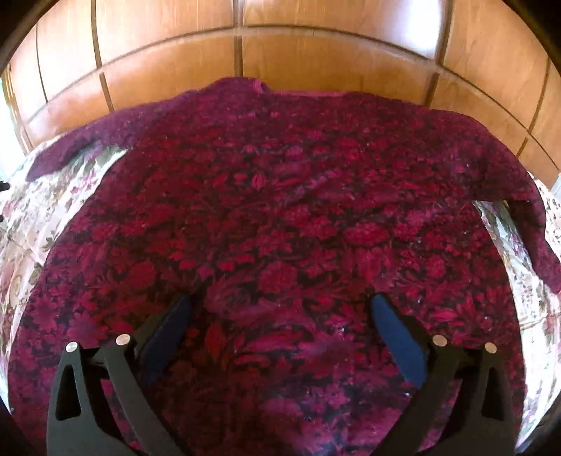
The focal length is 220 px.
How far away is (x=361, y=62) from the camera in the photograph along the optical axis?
28.8 cm

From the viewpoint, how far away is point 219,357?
9.2 centimetres

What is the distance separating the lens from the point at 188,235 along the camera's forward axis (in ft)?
0.438

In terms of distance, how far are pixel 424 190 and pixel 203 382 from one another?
205 millimetres

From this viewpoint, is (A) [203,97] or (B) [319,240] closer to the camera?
(B) [319,240]

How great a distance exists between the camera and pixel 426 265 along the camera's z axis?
12.0 centimetres

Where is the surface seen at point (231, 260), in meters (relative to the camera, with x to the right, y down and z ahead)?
(-0.029, 0.015, 0.123)

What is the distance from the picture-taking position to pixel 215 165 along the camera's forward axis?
176 millimetres

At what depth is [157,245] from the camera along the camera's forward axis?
12.7cm

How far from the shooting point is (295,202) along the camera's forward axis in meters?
0.150

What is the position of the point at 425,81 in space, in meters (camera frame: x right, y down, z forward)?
(0.293, -0.309, 0.279)

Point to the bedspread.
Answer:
(32,218)

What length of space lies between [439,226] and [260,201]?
0.465ft

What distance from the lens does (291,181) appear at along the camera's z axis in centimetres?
16.1

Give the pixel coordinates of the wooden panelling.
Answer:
(315, 45)

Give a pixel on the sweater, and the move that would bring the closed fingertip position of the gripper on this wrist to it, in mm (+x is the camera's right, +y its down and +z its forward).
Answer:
(280,218), offset (-1, -47, 13)

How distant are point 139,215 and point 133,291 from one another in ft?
0.204

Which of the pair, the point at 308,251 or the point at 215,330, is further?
the point at 308,251

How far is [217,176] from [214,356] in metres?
0.134

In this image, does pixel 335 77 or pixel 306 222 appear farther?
pixel 335 77
